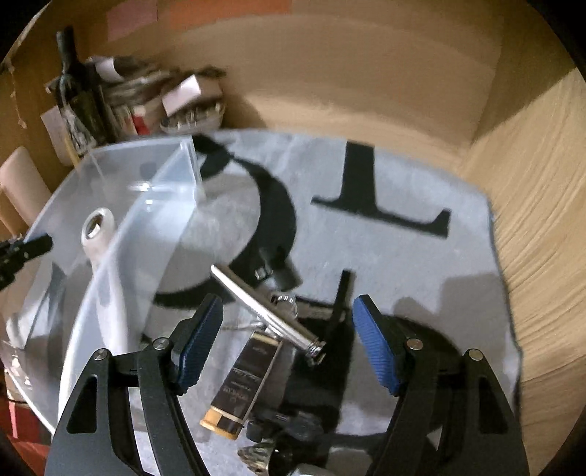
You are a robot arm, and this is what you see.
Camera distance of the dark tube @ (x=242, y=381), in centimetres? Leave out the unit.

11.8

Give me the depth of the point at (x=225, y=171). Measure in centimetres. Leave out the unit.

26.4

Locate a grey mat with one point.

(x=403, y=249)

